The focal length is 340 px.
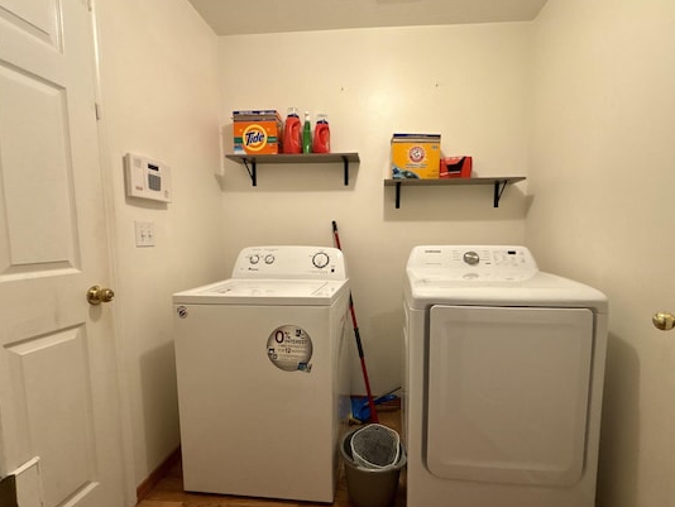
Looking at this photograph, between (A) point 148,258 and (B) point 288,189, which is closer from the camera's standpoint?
(A) point 148,258

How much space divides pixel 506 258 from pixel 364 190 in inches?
37.5

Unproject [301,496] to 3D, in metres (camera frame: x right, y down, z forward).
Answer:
(-0.15, 1.03, 1.42)

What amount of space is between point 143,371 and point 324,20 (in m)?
2.10

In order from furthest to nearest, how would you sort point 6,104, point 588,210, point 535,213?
point 535,213 > point 588,210 > point 6,104

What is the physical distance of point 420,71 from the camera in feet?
6.86

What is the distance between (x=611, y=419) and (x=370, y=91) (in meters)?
2.06

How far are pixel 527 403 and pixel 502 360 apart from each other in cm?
18

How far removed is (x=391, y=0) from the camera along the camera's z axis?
1.87m

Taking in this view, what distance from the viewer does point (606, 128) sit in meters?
1.30

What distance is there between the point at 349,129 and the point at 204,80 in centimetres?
89

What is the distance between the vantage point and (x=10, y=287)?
3.33ft

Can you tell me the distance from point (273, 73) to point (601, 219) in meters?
1.97

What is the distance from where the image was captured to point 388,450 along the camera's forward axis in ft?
4.87

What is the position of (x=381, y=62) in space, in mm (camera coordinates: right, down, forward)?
(273, -1157, 2114)

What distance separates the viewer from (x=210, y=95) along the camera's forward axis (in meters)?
2.18

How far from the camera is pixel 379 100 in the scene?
213 centimetres

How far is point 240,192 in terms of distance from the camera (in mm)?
2298

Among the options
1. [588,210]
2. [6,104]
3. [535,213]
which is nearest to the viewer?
[6,104]

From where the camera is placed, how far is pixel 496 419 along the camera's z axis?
1.15 m

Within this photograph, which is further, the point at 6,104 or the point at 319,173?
the point at 319,173

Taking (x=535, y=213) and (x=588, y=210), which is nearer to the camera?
(x=588, y=210)

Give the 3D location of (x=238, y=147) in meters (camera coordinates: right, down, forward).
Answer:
(-0.58, -0.62, 2.08)
